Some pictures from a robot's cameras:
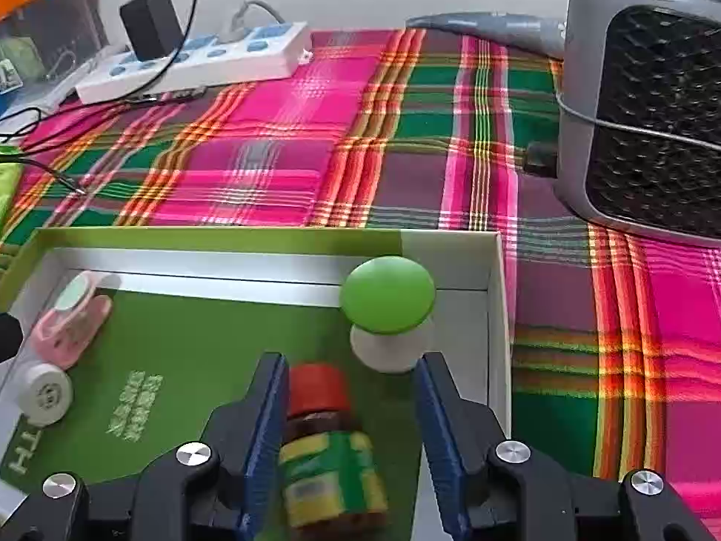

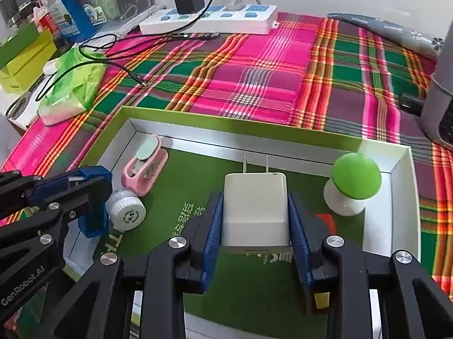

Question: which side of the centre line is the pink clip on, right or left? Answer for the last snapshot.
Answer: left

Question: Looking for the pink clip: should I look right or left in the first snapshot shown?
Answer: left

